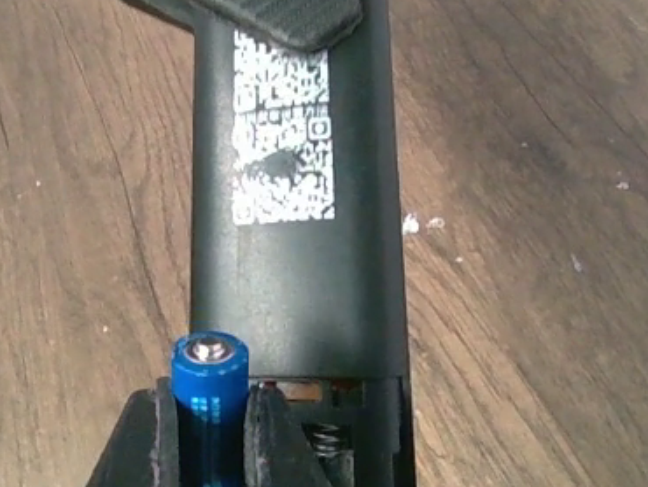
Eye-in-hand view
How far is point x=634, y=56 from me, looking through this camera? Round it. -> 0.45 m.
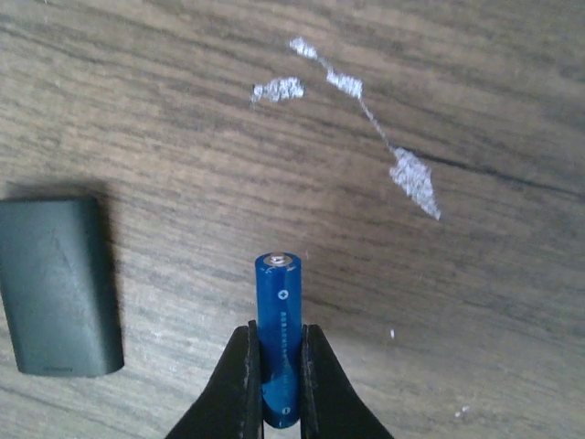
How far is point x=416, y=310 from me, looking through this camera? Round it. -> 0.11 m.
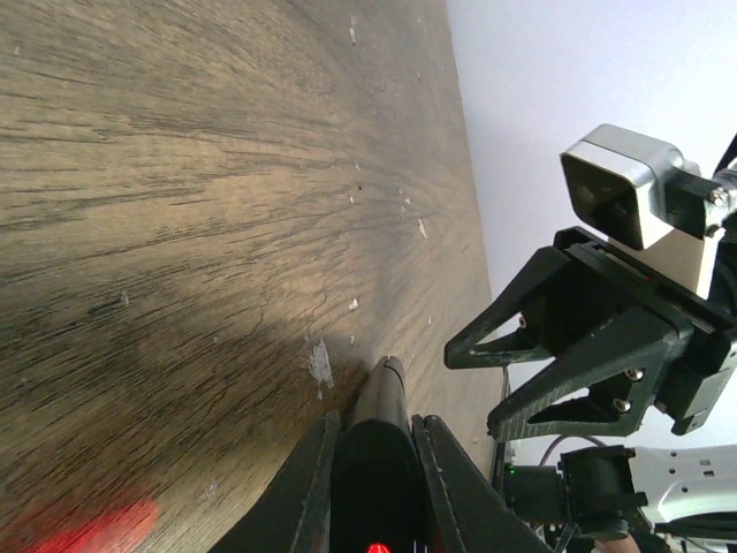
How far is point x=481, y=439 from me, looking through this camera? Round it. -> 0.48 m.
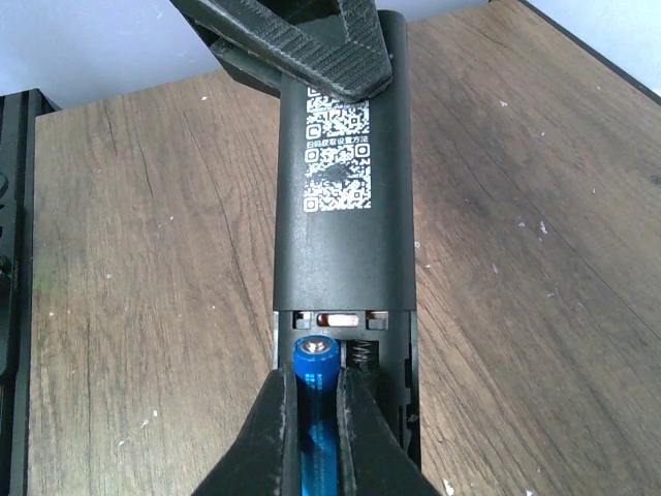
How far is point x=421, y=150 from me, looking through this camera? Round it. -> 0.44 m.
